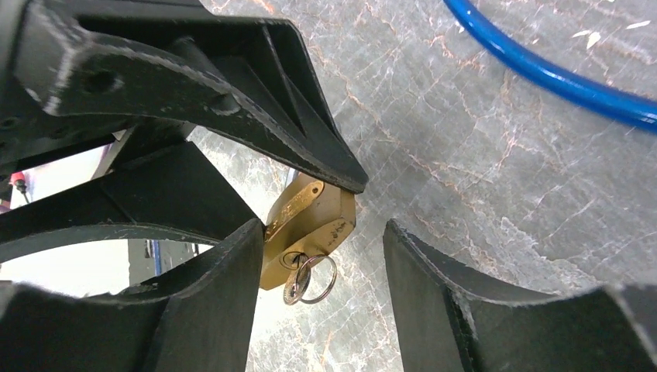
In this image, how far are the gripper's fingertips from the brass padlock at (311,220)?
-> 0.006 m
